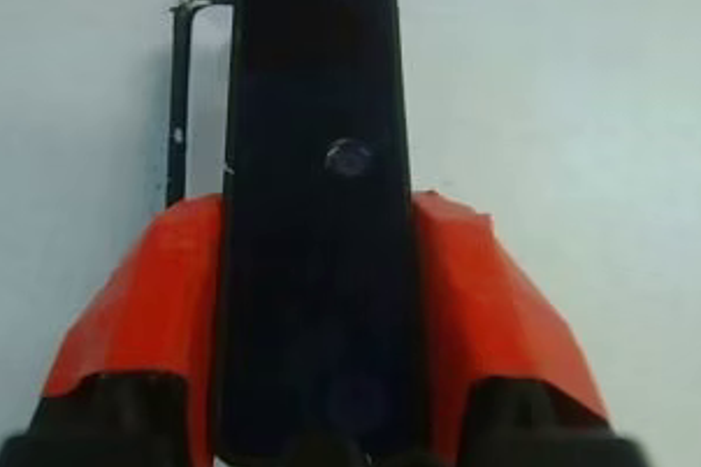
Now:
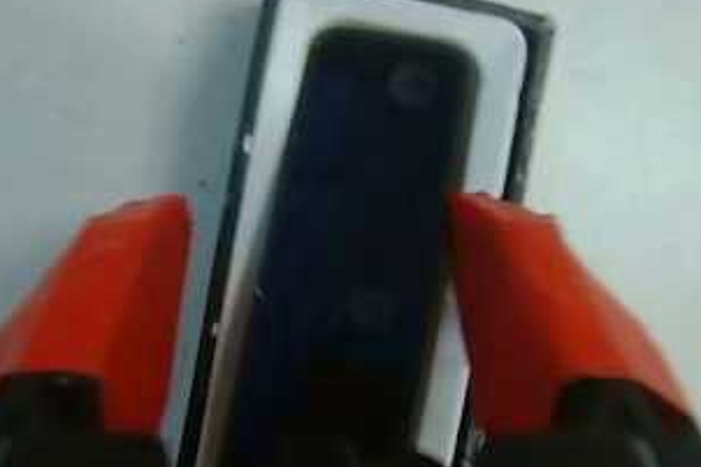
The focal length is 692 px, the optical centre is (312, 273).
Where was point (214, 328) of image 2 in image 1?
moved
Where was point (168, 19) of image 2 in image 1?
[115, 71]
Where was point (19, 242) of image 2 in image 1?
[24, 258]
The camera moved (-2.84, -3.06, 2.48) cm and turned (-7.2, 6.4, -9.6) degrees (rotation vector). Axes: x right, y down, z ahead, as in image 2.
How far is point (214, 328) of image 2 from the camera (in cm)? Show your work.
Same point in image 1: it moved, so can't triangulate
Depth ≈ 11.4 cm
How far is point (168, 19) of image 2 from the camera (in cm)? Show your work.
Same point in image 1: (115, 71)
Lens distortion: small
Corrected for the turn = (115, 71) rotated by (7.2, -6.4, 9.6) degrees = (64, -77)
Shift in x = 64 - 168 = -104 px
Pixels from centre = 64 - 312 = -248 px
Depth = (focal length * move right - pixels from centre * move ahead) / shift = (692 * (-2.84) - (-248) * 2.48) / (-104) = (-1965.28 - (-615.04)) / (-104) = -1350.24 / (-104) = 13.0 cm
